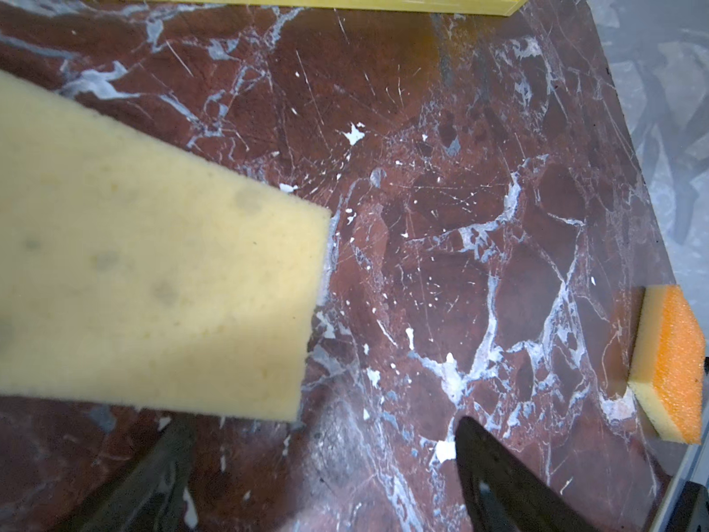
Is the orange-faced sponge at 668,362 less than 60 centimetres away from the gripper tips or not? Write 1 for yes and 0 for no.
1
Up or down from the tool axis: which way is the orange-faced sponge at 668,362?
down
